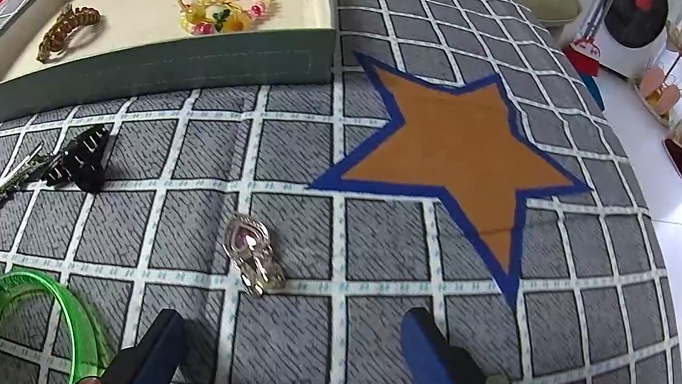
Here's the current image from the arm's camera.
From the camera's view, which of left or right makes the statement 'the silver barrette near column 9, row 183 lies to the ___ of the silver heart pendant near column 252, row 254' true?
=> left
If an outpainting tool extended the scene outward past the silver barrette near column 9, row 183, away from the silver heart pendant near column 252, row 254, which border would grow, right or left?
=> left
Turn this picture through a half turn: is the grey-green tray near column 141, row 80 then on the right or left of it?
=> right
